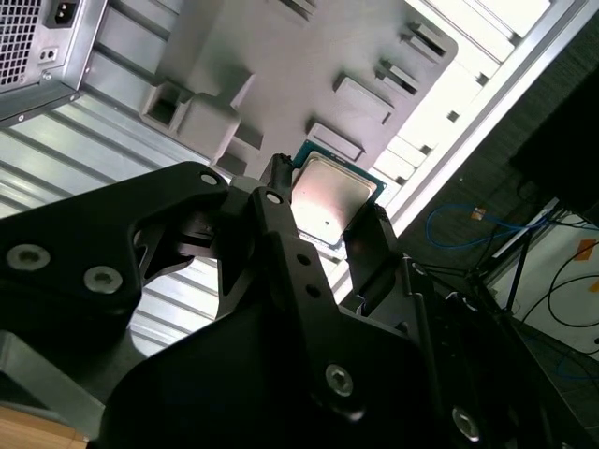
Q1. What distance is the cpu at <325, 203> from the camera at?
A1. 154mm

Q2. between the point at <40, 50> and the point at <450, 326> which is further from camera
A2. The point at <40, 50>

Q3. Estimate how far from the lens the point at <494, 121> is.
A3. 357mm

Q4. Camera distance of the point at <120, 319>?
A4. 65mm

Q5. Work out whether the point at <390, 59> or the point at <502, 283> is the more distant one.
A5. The point at <502, 283>

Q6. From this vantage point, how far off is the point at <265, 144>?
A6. 360mm

